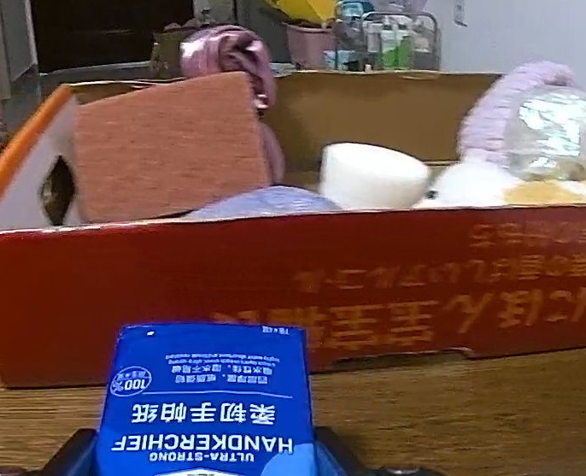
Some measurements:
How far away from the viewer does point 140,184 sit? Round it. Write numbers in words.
thirteen inches
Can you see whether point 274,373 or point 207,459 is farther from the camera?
point 274,373
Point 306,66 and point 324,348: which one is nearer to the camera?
point 324,348
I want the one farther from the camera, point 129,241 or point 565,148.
point 565,148
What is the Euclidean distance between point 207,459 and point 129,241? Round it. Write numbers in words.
four inches
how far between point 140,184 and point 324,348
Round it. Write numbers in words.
six inches
